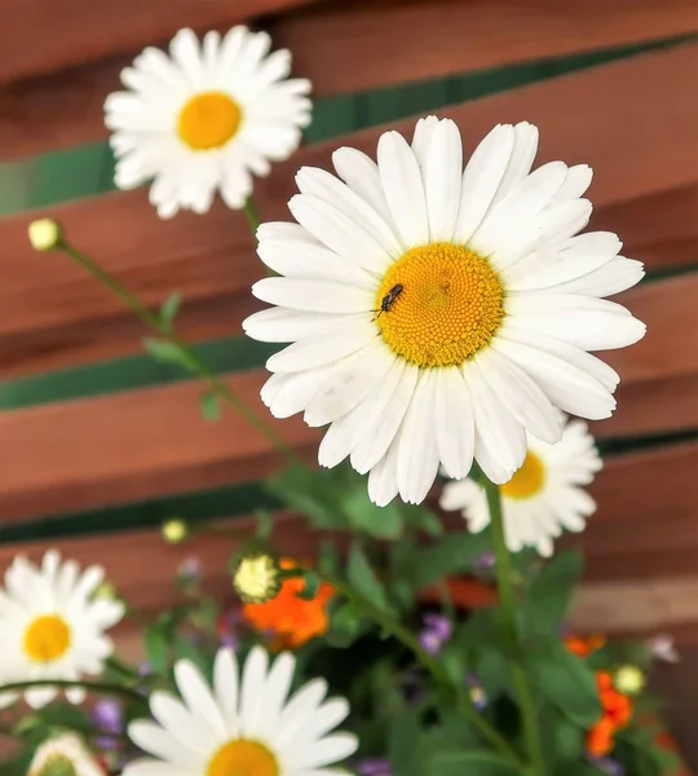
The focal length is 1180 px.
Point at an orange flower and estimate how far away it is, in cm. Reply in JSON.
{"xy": [291, 613], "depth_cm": 41.1}
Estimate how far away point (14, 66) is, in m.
0.388
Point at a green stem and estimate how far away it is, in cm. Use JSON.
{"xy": [512, 626], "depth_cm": 26.9}
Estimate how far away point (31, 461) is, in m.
0.489
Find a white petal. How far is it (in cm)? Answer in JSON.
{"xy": [419, 442], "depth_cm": 22.1}
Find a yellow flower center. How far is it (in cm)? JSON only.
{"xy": [440, 304], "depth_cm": 22.4}
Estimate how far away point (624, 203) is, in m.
0.373
